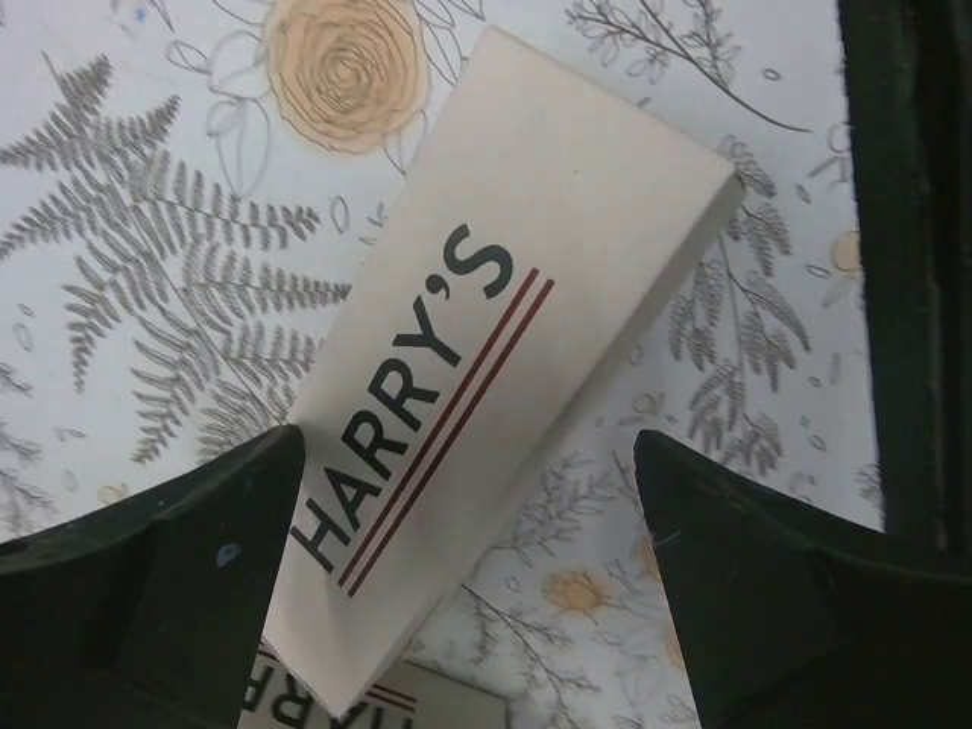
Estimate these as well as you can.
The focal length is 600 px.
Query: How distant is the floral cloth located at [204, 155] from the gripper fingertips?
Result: The gap is 103 mm.
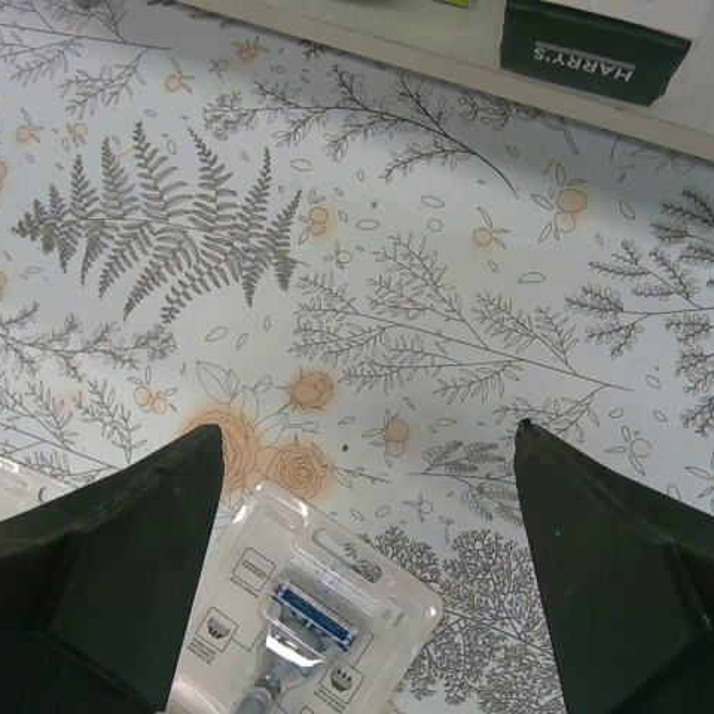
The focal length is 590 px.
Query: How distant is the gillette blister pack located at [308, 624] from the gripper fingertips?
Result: The gap is 150 mm.
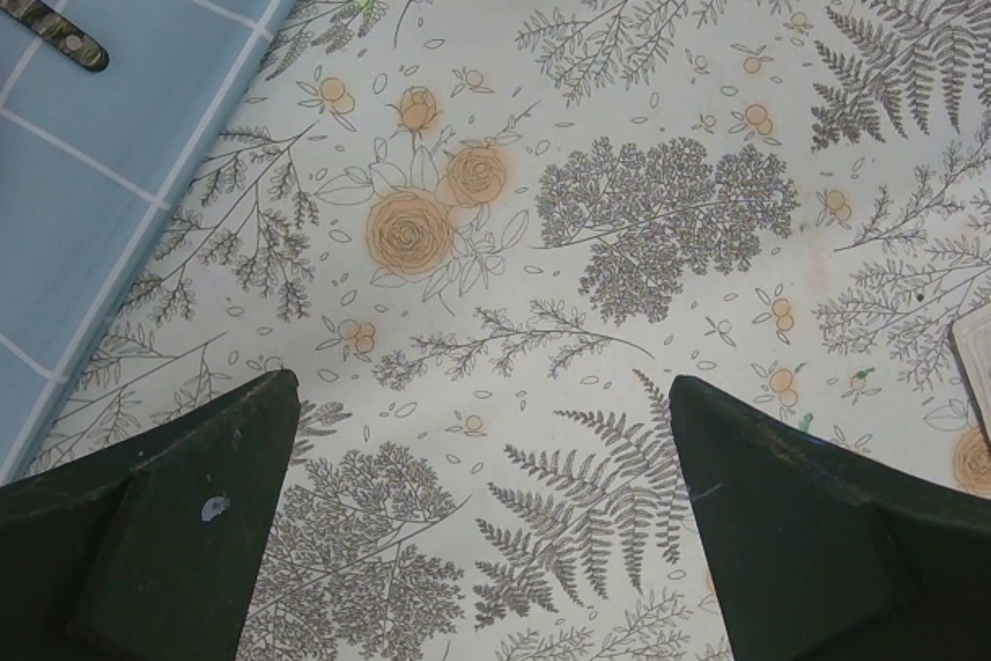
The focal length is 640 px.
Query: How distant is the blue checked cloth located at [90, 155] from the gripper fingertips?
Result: The gap is 219 mm.
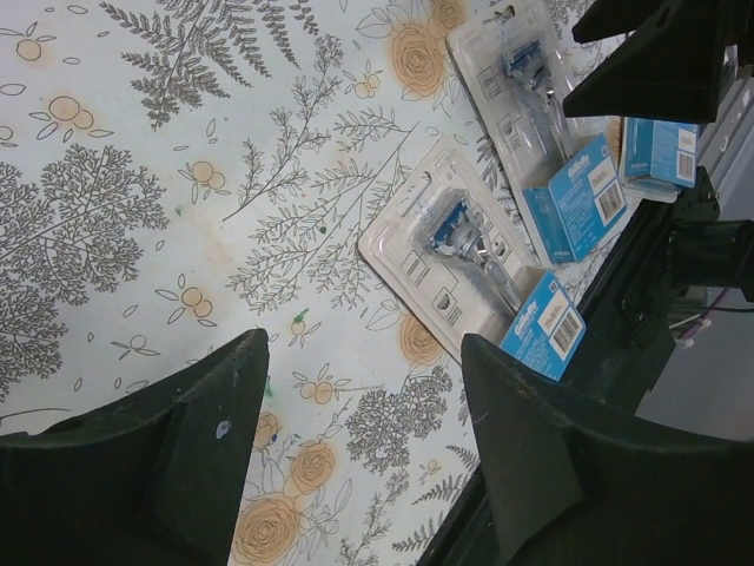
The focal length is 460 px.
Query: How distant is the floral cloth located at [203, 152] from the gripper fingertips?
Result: The gap is 136 mm.
